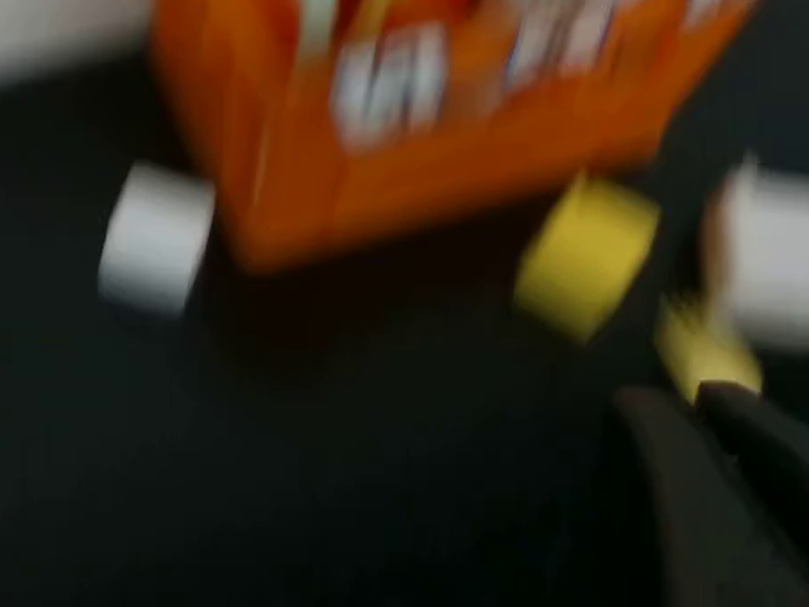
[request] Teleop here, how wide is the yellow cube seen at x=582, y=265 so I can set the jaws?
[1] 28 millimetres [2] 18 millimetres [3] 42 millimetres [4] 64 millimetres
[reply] [3]
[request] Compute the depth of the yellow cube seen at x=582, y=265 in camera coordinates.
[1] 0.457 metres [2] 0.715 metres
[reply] [1]
